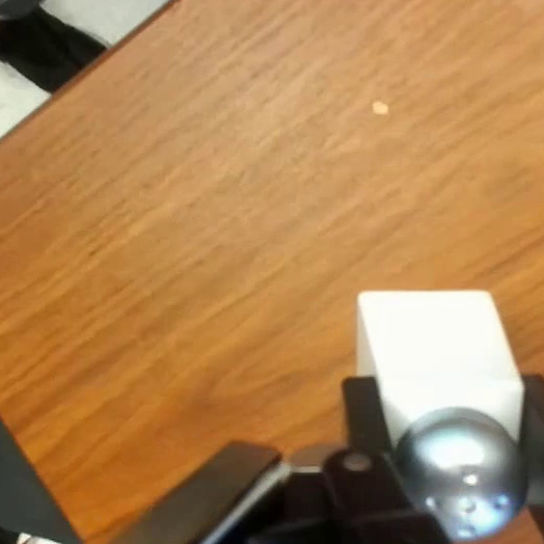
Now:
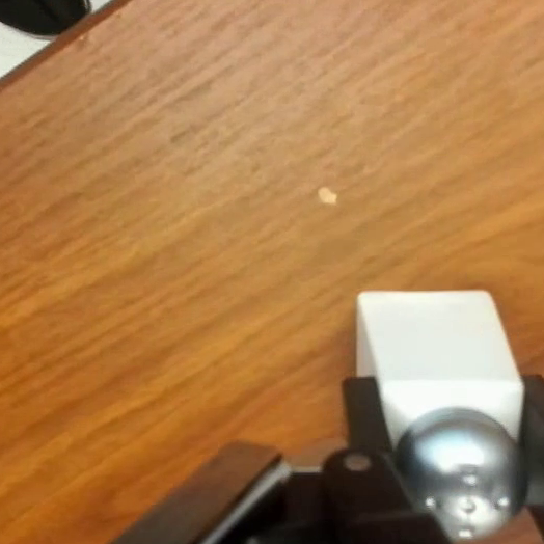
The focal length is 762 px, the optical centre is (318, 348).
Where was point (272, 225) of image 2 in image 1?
[335, 137]
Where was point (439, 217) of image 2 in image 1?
[471, 114]
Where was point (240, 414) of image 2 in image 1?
[318, 300]
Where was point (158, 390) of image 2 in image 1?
[248, 287]
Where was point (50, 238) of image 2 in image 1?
[155, 169]
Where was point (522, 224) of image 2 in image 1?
[539, 112]
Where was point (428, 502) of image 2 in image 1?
moved
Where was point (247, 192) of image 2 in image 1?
[313, 112]
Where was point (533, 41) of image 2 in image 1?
out of view
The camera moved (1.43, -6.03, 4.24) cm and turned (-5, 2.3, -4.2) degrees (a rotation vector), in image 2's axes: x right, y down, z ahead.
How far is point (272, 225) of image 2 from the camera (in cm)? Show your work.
In image 1: (335, 137)
Lens distortion: small
With the camera's turn undone = (335, 137) rotated by (5, -2.3, 4.2) degrees = (323, 64)
Parallax in y = 64 - 225 = -161 px
Pixels from centre = 64 - 348 = -284 px
Depth = (focal length × move down - pixels from centre × move ahead) / parallax = (762 × (-6.03) - (-284) × 4.24) / (-161) = (-4594.86 - (-1204.16)) / (-161) = -3390.7 / (-161) = 21.1 cm
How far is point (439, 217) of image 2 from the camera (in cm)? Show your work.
In image 1: (471, 114)
Lens distortion: small
With the camera's turn undone = (471, 114) rotated by (5, -2.3, 4.2) degrees = (463, 52)
Parallax in y = 52 - 217 = -165 px
Pixels from centre = 52 - 348 = -296 px
Depth = (focal length × move down - pixels from centre × move ahead) / parallax = (762 × (-6.03) - (-296) × 4.24) / (-165) = (-4594.86 - (-1255.04)) / (-165) = -3339.82 / (-165) = 20.2 cm
